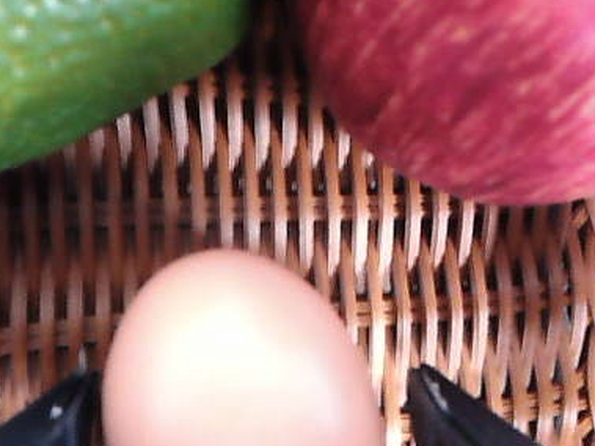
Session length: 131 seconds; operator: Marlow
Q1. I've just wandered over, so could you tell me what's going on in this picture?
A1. A brown egg, a red apple with pale streaks and a shiny green fruit are on a woven wicker surface. Two dark gripper tips reach in from the bottom edge, one on either side of the egg.

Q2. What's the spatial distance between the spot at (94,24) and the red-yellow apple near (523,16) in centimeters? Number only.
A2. 5.0

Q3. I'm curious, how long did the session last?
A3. 131 seconds

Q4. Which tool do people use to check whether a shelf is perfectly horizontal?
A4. A spirit level

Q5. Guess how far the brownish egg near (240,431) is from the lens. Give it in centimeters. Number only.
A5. 10.2

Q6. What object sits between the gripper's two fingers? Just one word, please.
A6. Egg

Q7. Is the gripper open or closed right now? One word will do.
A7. Open

